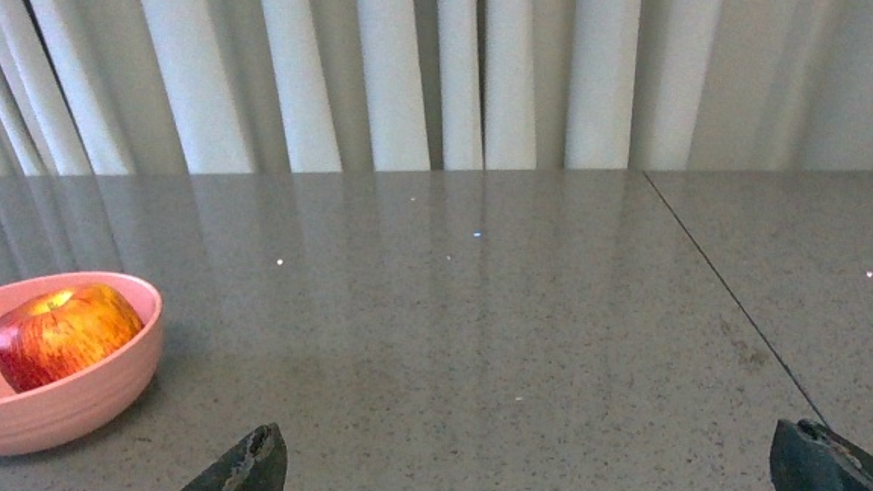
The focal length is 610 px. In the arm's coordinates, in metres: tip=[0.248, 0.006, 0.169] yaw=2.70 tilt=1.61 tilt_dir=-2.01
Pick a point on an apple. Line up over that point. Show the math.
Apple: at (64, 331)
Spot straight below the gripper: below the image
Error right in the image ~ -0.215 m
Error up in the image ~ 0.186 m
Image right, in the arm's axes = (cos(yaw), sin(yaw)) = (cos(2.70), sin(2.70)) = (-0.904, 0.427)
Image up, in the arm's axes = (-sin(yaw), cos(yaw)) = (-0.427, -0.904)
Move = error right * image right + error up * image up = -0.215 * (-0.904, 0.427) + 0.186 * (-0.427, -0.904) = (0.115, -0.260) m
Goal = tip + move = (0.248, 0.006) + (0.115, -0.260) = (0.363, -0.254) m
Distance to move = sqrt(0.115**2 + (-0.260)**2) = 0.284 m
Already lined up (within 0.02 m)? 0.284 >= 0.02, so no
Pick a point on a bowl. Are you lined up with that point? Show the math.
Bowl: at (41, 419)
Spot straight below the gripper: below the image
Error right in the image ~ -0.212 m
Error up in the image ~ 0.147 m
Image right, in the arm's axes = (cos(yaw), sin(yaw)) = (cos(2.70), sin(2.70)) = (-0.904, 0.427)
Image up, in the arm's axes = (-sin(yaw), cos(yaw)) = (-0.427, -0.904)
Move = error right * image right + error up * image up = -0.212 * (-0.904, 0.427) + 0.147 * (-0.427, -0.904) = (0.129, -0.223) m
Goal = tip + move = (0.248, 0.006) + (0.129, -0.223) = (0.377, -0.217) m
Distance to move = sqrt(0.129**2 + (-0.223)**2) = 0.258 m
Lined up (within 0.02 m)? 0.258 >= 0.02, so no
